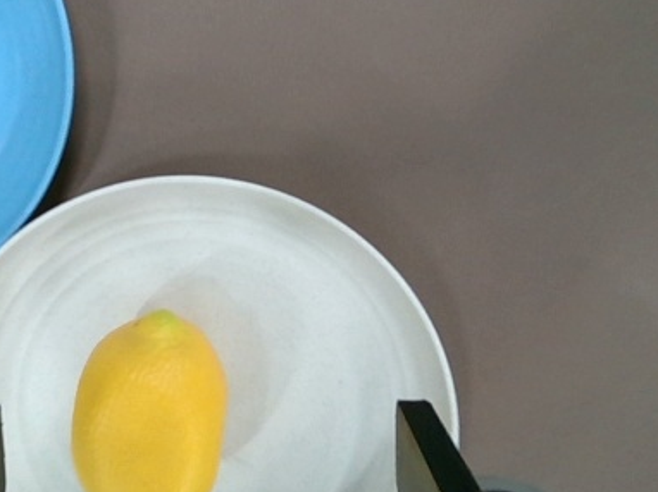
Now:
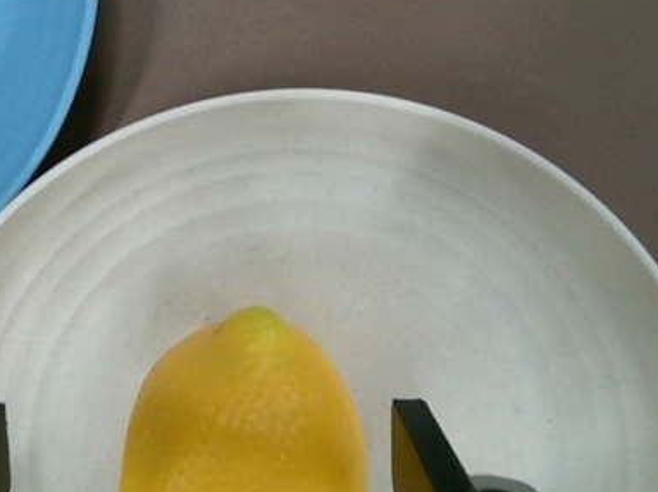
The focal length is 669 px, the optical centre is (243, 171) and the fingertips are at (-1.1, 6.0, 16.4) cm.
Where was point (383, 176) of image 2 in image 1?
[255, 226]
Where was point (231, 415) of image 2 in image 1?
[138, 374]
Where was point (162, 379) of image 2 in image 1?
[101, 351]
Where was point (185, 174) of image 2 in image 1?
[126, 219]
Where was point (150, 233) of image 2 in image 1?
[103, 255]
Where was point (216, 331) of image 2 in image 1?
[135, 323]
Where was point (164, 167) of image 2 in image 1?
[112, 215]
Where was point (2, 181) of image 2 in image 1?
[6, 220]
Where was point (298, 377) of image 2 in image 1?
[181, 354]
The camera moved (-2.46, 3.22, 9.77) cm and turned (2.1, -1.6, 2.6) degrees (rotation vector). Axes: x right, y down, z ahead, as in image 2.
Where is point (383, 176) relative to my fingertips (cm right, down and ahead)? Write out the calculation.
Same point in image 1: (255, 226)
Lens distortion: small
With the camera's turn undone = (255, 226) rotated by (-2.1, 1.6, -2.6) degrees = (277, 250)
Shift in x = 277 − 383 = -106 px
Pixels from centre = 277 − 243 = 34 px
Depth = (focal length × move right − pixels from centre × move ahead) ÷ shift = (669 × (-2.46) − 34 × 9.77) ÷ (-106) = (-1645.74 − 332.18) ÷ (-106) = -1977.92 ÷ (-106) = 18.7 cm
Right of the camera = (x − centre x) × depth ÷ focal length = (383 − 243) × 18.7 ÷ 669 = 3.9 cm
Down from the camera = (y − centre y) × depth ÷ focal length = (176 − 171) × 18.7 ÷ 669 = 0.1 cm
From the fingertips = (right, down, depth) − fingertips = (3.9, 0.1, 18.7) − (-1.1, 6.0, 16.4) = (5.0, -5.9, 2.3) cm
Between the fingers? no
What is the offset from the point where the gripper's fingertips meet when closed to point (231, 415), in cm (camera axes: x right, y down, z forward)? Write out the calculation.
Same point in image 1: (138, 374)
Lens distortion: small
With the camera's turn undone = (138, 374) rotated by (-2.1, 1.6, -2.6) degrees = (166, 404)
Shift in x = 166 − 231 = -65 px
Pixels from centre = 166 − 243 = -77 px
Depth = (focal length × move right − pixels from centre × move ahead) ÷ shift = (669 × (-2.46) − (-77) × 9.77) ÷ (-65) = (-1645.74 − (-752.29)) ÷ (-65) = -893.45 ÷ (-65) = 13.7 cm
Right of the camera = (x − centre x) × depth ÷ focal length = (231 − 243) × 13.7 ÷ 669 = -0.2 cm
Down from the camera = (y − centre y) × depth ÷ focal length = (415 − 171) × 13.7 ÷ 669 = 5.0 cm
From the fingertips = (right, down, depth) − fingertips = (-0.2, 5.0, 13.7) − (-1.1, 6.0, 16.4) = (0.9, -1.0, -2.7) cm
Between the fingers? maybe
